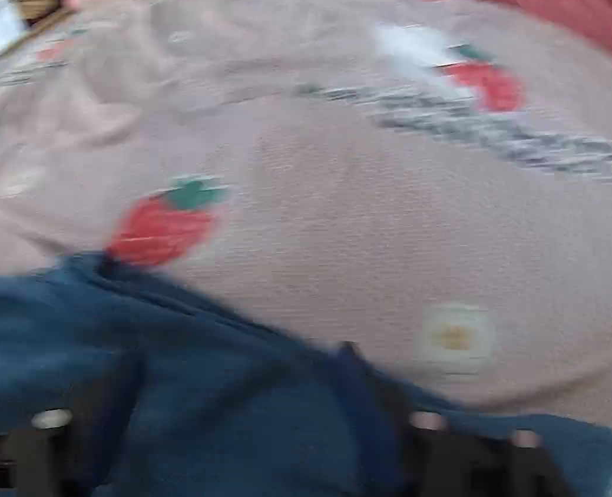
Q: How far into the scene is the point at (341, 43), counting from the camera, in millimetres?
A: 297mm
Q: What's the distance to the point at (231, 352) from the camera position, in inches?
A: 4.2in
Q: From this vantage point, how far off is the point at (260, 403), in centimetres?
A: 10.1cm
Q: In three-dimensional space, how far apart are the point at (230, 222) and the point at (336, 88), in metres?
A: 0.143m
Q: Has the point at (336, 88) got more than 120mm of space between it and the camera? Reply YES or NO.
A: YES
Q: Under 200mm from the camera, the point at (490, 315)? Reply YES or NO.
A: YES
